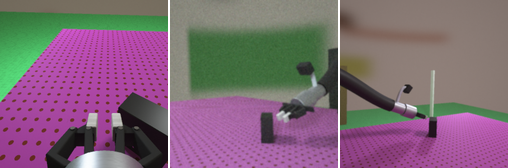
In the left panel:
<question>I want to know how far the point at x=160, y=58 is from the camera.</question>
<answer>0.387 metres</answer>
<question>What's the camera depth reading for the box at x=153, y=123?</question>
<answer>0.139 metres</answer>
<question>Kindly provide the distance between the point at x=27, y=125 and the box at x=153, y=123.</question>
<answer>0.207 metres</answer>
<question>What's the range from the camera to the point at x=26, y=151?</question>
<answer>0.217 metres</answer>
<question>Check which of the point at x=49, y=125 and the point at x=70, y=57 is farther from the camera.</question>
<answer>The point at x=70, y=57</answer>
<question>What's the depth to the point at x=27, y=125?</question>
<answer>0.251 metres</answer>
